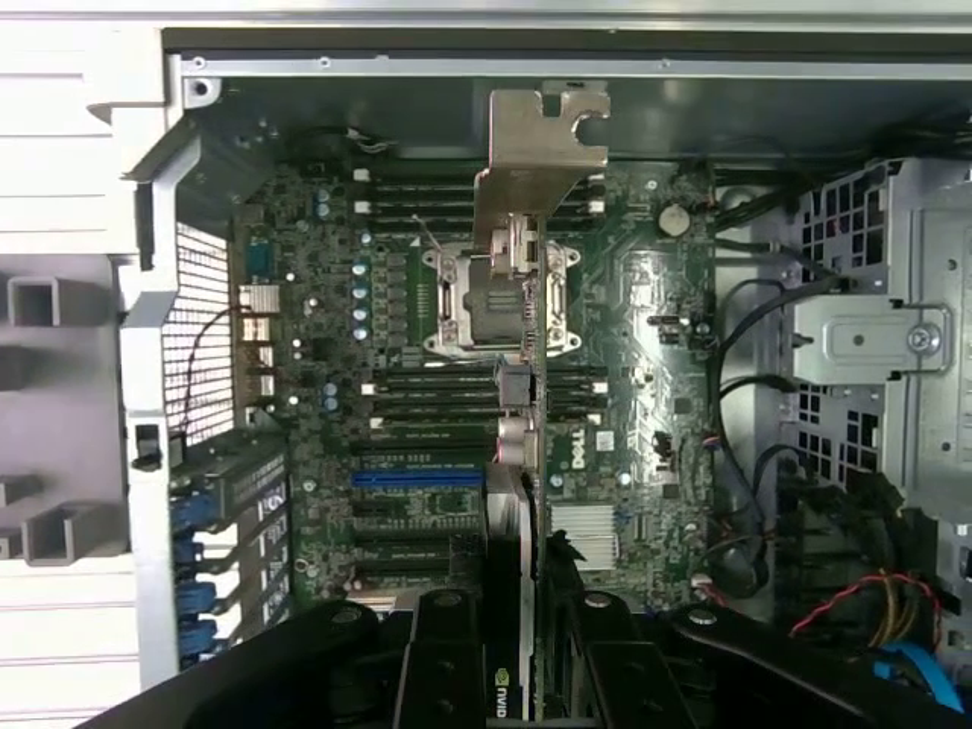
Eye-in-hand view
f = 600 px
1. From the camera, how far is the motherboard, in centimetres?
39.1 cm
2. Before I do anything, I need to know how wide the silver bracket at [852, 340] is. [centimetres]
4.8 cm
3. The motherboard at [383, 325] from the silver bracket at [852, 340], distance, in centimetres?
27.5 cm
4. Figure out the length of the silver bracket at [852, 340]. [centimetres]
8.7 cm
